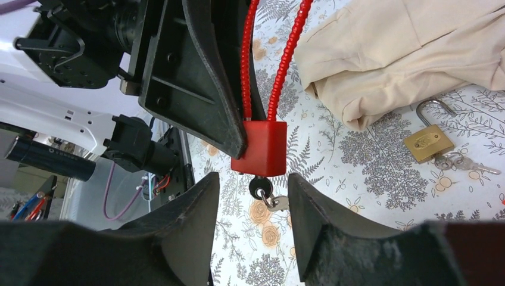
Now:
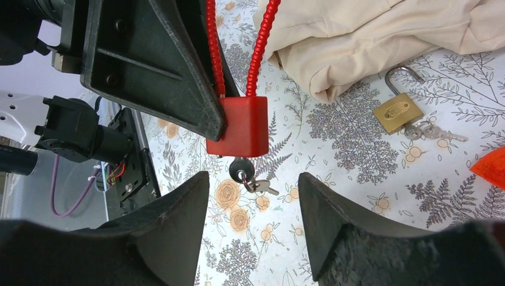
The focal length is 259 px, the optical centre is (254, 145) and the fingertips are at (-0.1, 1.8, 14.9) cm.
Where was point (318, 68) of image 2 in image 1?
[350, 99]
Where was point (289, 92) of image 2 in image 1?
[323, 119]
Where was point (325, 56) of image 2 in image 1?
[358, 88]
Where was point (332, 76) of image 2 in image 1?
[364, 107]
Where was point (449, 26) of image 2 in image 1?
[479, 64]
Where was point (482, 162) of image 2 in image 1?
out of view
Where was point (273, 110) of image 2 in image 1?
[307, 135]
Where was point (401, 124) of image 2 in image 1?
[431, 154]
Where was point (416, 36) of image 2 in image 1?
[446, 72]
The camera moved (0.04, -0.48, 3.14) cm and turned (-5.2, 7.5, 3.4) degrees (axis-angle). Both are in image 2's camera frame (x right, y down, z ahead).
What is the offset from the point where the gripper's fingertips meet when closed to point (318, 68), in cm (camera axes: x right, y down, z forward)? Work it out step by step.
Same point in image 1: (350, 99)
Lens distortion: small
Corrected for the turn = (350, 99) rotated by (5.2, -7.5, -3.4) degrees = (311, 72)
Disparity in x = 311 - 318 = -7 px, too small to triangulate
Estimated depth ≈ 27.6 cm
Right of the camera = (x - centre x) * depth / focal length = (318 - 254) * 27.6 / 259 = 6.8 cm
Down from the camera = (y - centre y) * depth / focal length = (68 - 145) * 27.6 / 259 = -8.2 cm
From the fingertips = (right, down, depth) - fingertips = (6.8, -8.2, 27.6) - (-0.1, 1.8, 14.9) = (6.9, -10.0, 12.7) cm
Between the fingers? no
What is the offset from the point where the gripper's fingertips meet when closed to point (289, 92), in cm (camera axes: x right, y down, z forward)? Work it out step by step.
Same point in image 1: (323, 119)
Lens distortion: small
Corrected for the turn = (323, 119) rotated by (5.2, -7.5, -3.4) degrees = (286, 93)
Disparity in x = 286 - 289 = -3 px, too small to triangulate
Estimated depth ≈ 35.1 cm
Right of the camera ≈ 4.6 cm
Down from the camera ≈ -7.3 cm
From the fingertips = (right, down, depth) - fingertips = (4.6, -7.3, 35.1) - (-0.1, 1.8, 14.9) = (4.7, -9.1, 20.2) cm
Between the fingers? no
